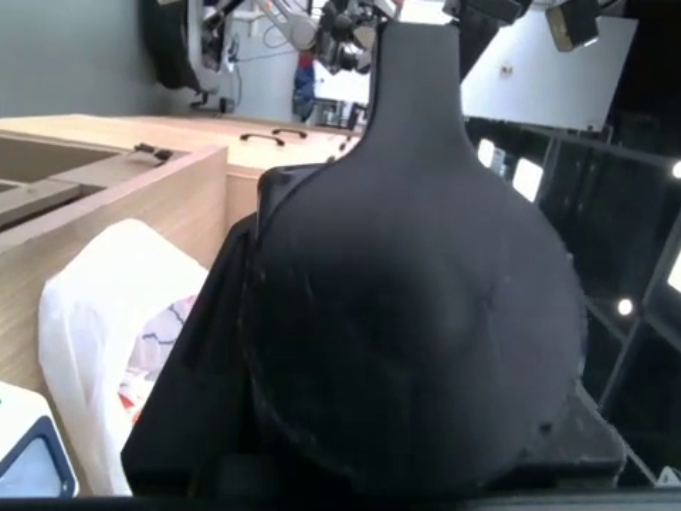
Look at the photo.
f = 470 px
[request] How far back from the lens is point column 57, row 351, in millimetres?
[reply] 350 mm
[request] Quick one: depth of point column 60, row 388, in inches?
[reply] 14.0 in
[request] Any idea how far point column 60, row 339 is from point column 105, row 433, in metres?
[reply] 0.089 m
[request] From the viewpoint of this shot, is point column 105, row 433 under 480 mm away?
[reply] Yes
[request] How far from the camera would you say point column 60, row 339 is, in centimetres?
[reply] 35.0 cm
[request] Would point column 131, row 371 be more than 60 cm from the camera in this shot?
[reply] No
